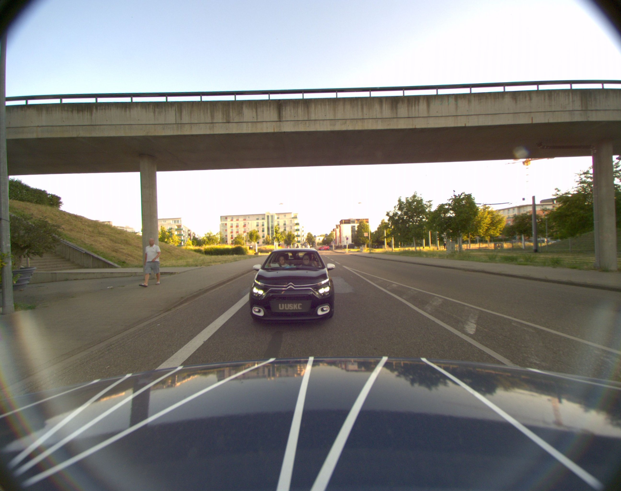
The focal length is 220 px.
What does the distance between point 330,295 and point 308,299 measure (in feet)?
1.60

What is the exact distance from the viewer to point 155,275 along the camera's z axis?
319 inches

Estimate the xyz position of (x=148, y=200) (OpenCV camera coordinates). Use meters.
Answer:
(-7.18, -2.08, 9.62)

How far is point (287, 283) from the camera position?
4205 millimetres

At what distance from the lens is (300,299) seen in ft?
12.4

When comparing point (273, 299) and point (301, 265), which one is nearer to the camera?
point (273, 299)

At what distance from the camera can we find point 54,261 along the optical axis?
13.8 m

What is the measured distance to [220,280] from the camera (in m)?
9.75

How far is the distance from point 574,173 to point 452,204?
14.6 metres

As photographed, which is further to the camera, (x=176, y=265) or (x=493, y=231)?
(x=493, y=231)

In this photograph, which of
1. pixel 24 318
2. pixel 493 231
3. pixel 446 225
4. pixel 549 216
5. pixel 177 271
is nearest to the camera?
pixel 24 318

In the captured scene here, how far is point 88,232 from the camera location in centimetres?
1847

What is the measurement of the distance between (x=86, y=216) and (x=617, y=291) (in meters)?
34.4

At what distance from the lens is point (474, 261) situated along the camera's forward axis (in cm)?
1648

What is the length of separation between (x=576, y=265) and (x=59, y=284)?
91.7 feet

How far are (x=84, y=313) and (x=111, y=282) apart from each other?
6323mm

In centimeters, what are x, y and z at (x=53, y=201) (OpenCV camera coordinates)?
(-2377, -430, 2008)

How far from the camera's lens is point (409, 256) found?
2386 cm

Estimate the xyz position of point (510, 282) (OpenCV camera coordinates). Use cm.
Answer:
(823, 143, 902)

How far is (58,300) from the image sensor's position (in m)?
6.82

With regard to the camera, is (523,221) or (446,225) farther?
(523,221)

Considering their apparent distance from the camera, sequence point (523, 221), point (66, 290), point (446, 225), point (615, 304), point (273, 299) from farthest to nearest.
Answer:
point (523, 221) > point (446, 225) > point (66, 290) > point (615, 304) > point (273, 299)

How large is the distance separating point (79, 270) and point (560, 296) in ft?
77.6
